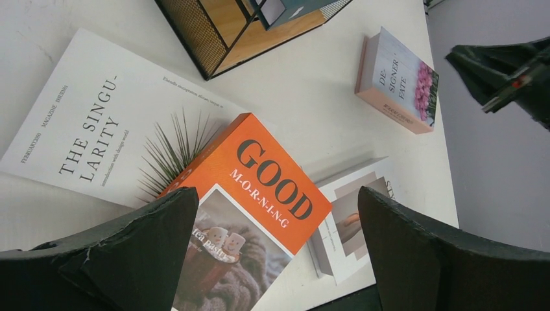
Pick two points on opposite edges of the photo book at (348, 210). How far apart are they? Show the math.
Real size ≈ 23.6 cm
Opposite edges: (319, 277), (371, 159)
Apparent size = √((371 − 319)² + (277 − 159)²) = 129 px
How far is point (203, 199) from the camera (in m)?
0.310
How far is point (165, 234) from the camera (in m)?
0.109
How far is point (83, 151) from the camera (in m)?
0.300
